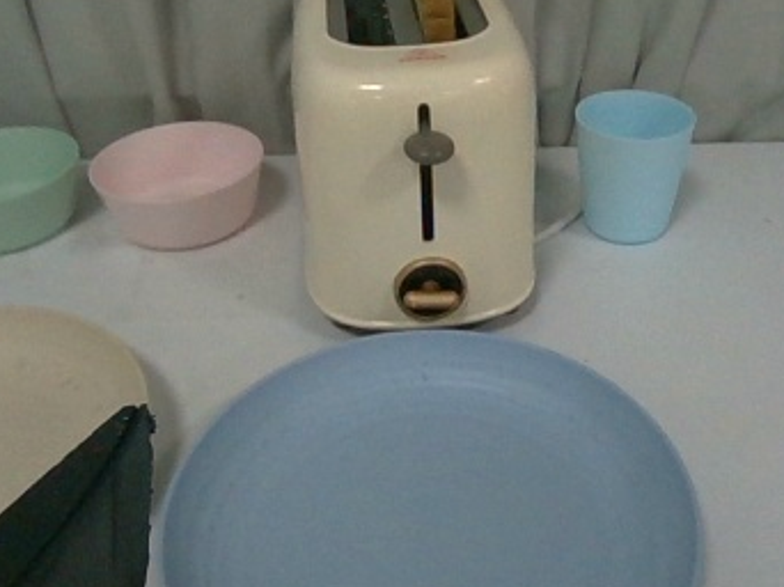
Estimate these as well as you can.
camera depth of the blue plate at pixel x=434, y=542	15.4 inches
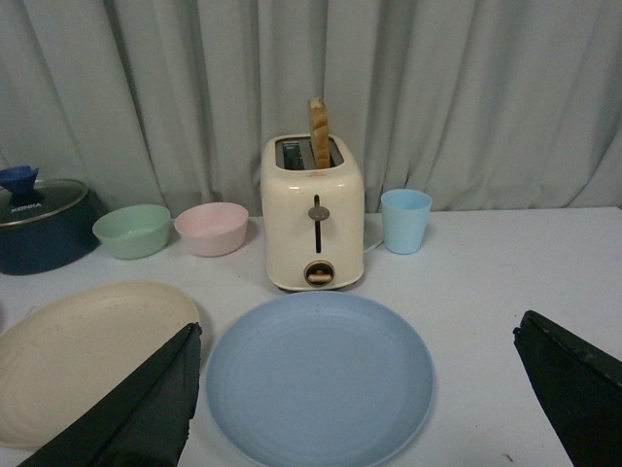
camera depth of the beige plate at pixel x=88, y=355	17.0 inches
